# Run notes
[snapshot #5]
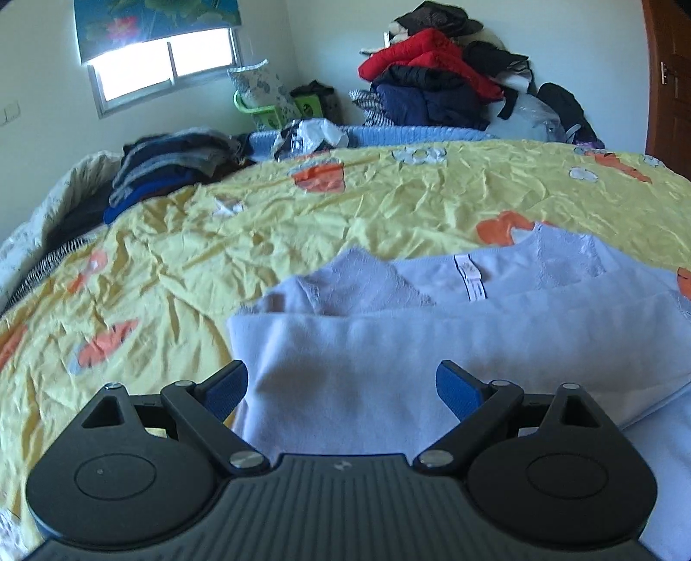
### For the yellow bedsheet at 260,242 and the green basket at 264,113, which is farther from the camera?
green basket

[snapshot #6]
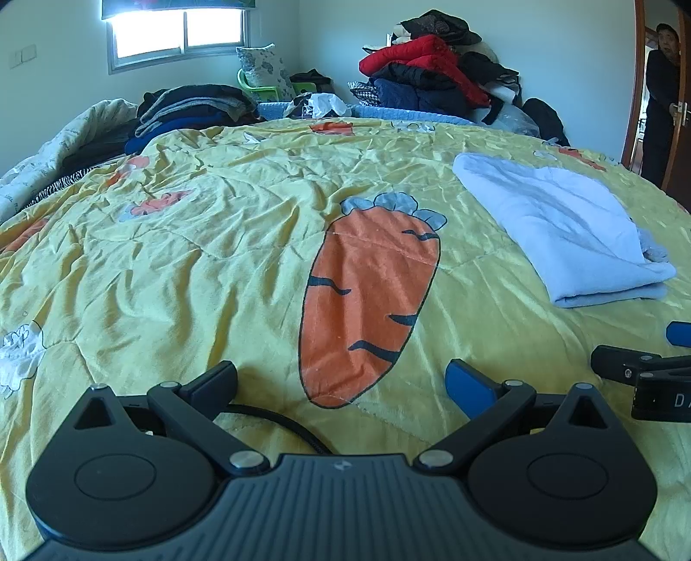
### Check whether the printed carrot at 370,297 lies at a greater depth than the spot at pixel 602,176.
No.

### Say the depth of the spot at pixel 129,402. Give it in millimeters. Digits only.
76

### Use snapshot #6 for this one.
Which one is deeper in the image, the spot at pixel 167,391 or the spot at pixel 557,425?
spot at pixel 167,391

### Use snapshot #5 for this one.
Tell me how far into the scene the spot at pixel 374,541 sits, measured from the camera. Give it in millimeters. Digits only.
39

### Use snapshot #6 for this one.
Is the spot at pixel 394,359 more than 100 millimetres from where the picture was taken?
Yes.

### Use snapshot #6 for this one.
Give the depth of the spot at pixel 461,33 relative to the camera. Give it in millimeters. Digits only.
1245

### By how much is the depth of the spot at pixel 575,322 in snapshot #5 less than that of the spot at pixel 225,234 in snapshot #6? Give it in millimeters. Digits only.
74

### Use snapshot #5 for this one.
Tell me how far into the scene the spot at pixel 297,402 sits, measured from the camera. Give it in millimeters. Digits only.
156

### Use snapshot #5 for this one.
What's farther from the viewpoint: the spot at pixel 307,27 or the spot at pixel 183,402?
spot at pixel 307,27

